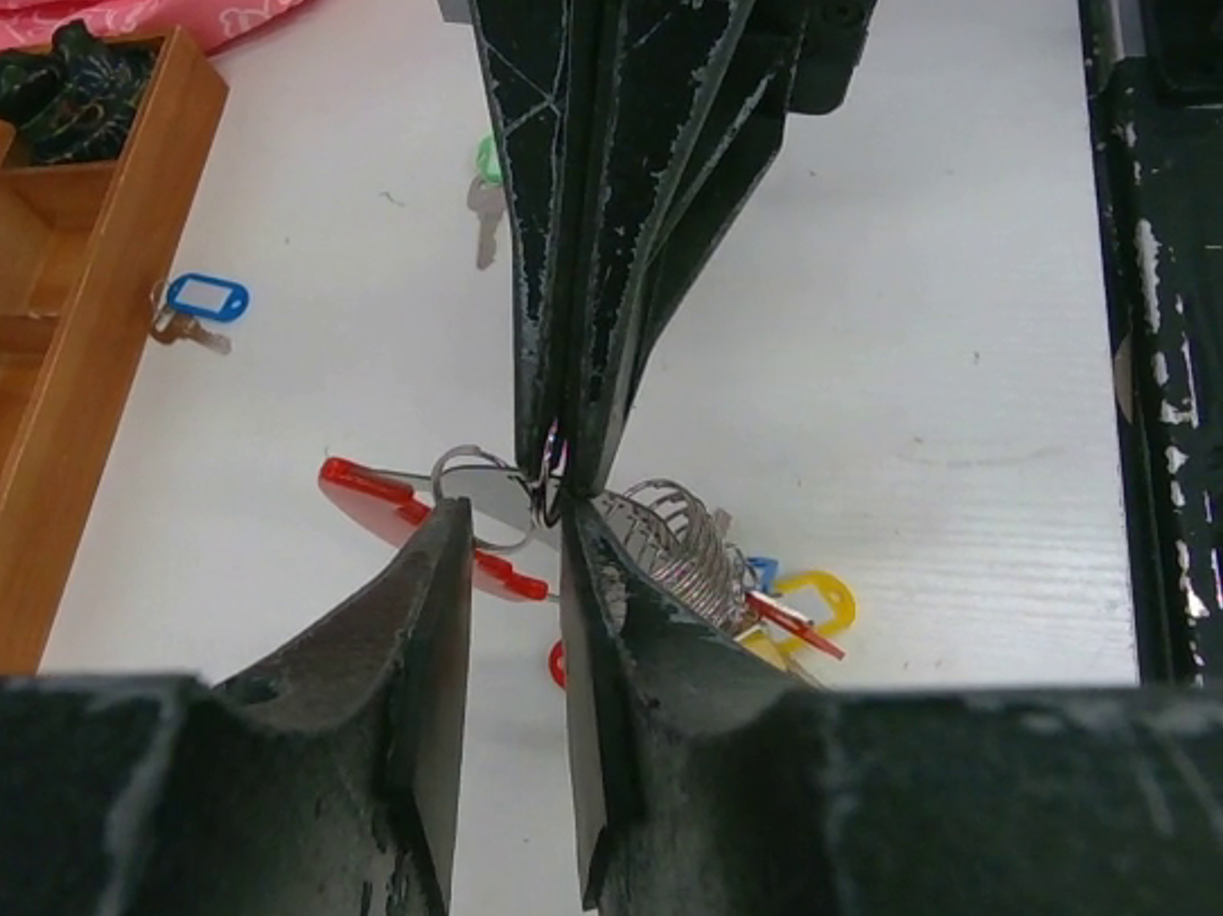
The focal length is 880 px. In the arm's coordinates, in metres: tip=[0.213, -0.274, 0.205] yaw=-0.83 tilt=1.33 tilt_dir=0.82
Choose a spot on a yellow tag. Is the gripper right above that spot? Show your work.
Yellow tag: pixel (811, 599)
Spot straight below the gripper: (684, 672)
Offset right in the image: about 0.047 m
Offset up in the image: about 0.022 m
Image right, in the arm's axes = (cos(yaw), sin(yaw)) = (cos(-0.83), sin(-0.83)) = (0.675, -0.738)
Image up, in the arm's axes = (-sin(yaw), cos(yaw)) = (0.738, 0.675)
Move = offset right * image right + offset up * image up = 0.047 * (0.675, -0.738) + 0.022 * (0.738, 0.675) = (0.048, -0.020) m
New position = tip + move = (0.213, -0.274) + (0.048, -0.020) = (0.261, -0.294) m
Length of the move = sqrt(0.048^2 + (-0.020)^2) = 0.052 m
Lined up (within 0.02 m)? 0.052 >= 0.02, so no
